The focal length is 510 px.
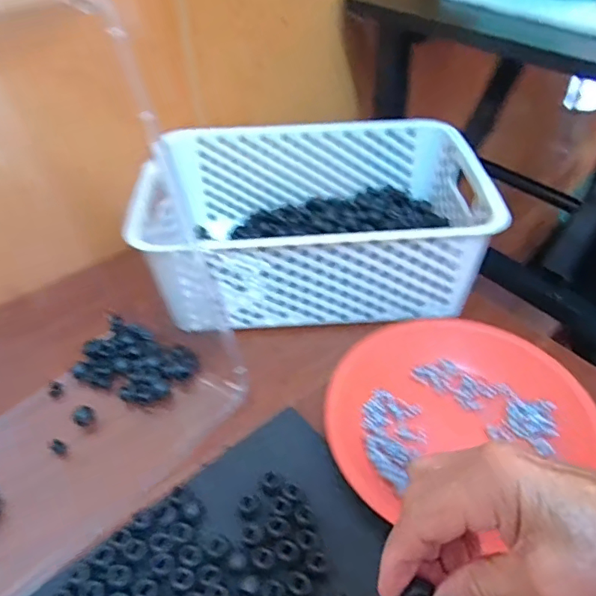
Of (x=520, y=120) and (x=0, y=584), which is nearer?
(x=0, y=584)

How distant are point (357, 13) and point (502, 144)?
3.425ft

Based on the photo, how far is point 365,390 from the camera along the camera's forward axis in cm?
41.8

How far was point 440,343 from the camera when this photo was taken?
0.45 metres

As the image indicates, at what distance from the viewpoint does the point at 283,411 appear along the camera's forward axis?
1.348ft

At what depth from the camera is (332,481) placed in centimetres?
37.4

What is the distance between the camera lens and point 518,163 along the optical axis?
1471 mm

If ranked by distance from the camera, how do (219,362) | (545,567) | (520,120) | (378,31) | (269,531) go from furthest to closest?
(520,120) > (378,31) > (219,362) > (269,531) > (545,567)

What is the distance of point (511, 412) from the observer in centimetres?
40.4

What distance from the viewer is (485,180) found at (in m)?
0.45

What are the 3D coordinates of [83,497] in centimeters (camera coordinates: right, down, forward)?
(-15.9, 14.8, 38.3)

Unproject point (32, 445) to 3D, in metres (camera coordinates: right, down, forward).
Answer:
(-0.209, 0.116, 0.405)

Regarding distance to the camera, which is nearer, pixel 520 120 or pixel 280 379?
pixel 280 379

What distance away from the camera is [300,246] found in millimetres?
414

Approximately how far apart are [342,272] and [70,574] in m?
0.29

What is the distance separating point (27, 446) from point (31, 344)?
0.319 ft

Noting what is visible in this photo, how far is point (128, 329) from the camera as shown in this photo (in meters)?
0.46

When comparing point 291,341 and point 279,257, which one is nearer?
point 279,257

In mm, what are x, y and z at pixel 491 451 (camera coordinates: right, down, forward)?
(81, 65, 216)

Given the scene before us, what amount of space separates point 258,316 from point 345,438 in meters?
0.15

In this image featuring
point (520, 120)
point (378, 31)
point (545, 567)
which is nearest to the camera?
point (545, 567)

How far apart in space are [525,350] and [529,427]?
66 mm

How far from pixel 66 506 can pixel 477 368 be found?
339 millimetres
